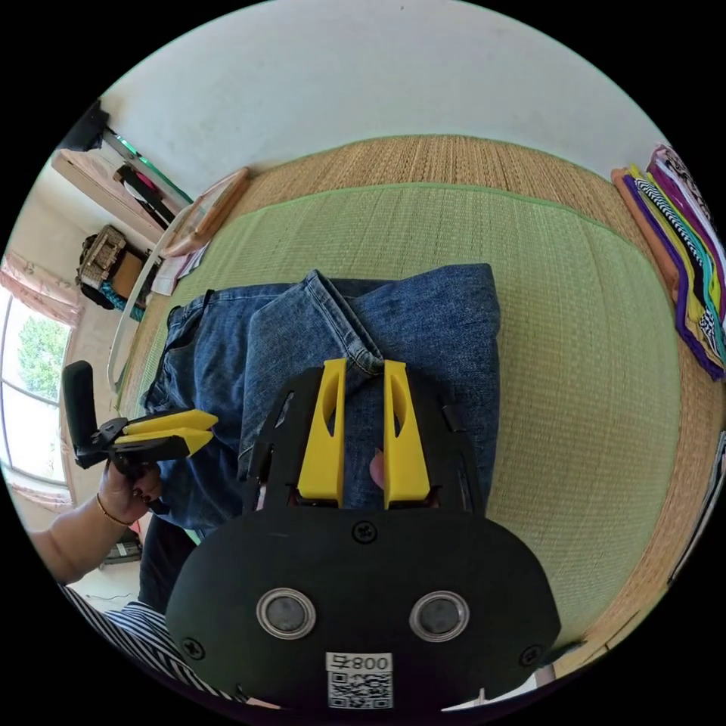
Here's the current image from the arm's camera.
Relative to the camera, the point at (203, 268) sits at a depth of 47.4 centimetres.
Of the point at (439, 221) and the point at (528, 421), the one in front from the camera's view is the point at (528, 421).
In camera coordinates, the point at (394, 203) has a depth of 30.1 centimetres.
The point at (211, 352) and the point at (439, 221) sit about 45.0 centimetres from each other.
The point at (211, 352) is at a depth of 32.9 centimetres.
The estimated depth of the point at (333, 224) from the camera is 33.1 centimetres.
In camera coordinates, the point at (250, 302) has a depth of 33.0 centimetres.
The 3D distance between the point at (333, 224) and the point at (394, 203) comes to 11.6 centimetres.
